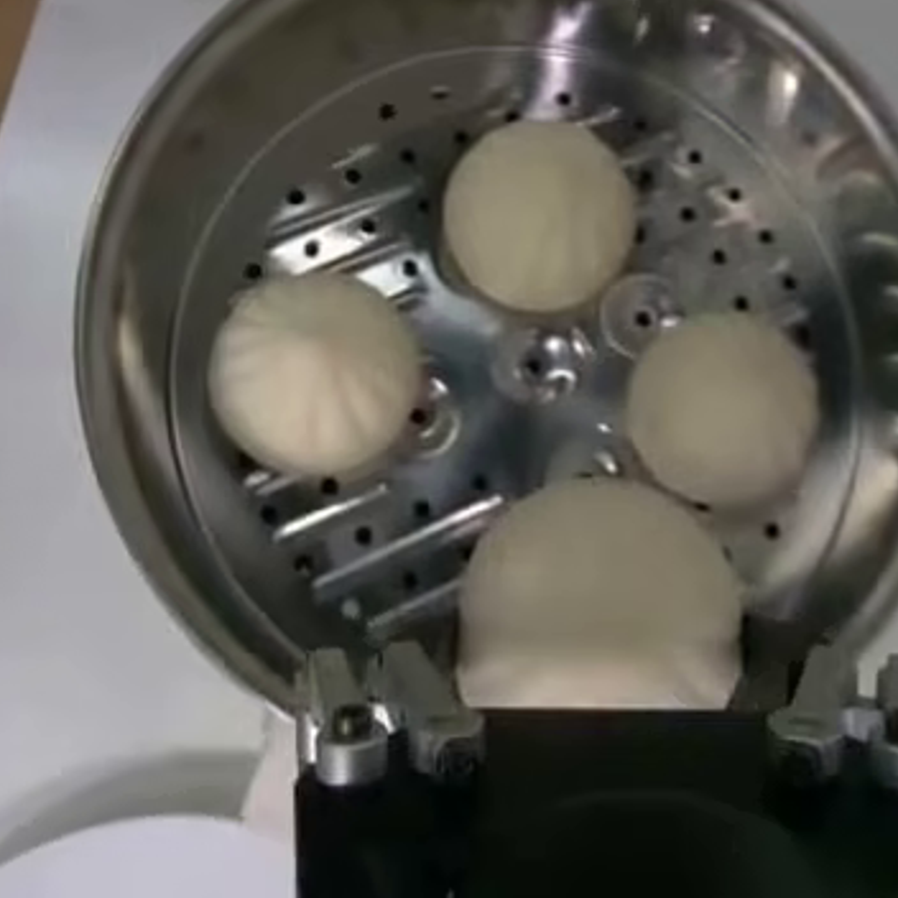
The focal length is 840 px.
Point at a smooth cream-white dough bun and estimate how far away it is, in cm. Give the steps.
Pixel: (537, 197)
Opposite edges: (539, 123), (539, 312)
Apparent size = 312 - 123 = 189 px
Actual size ≈ 7.1 cm
Depth = focal length × actual size / apparent size = 840 × 7.1 / 189 = 31.6 cm
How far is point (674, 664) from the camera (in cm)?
23.0
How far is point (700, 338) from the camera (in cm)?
31.4
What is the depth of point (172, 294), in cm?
31.3
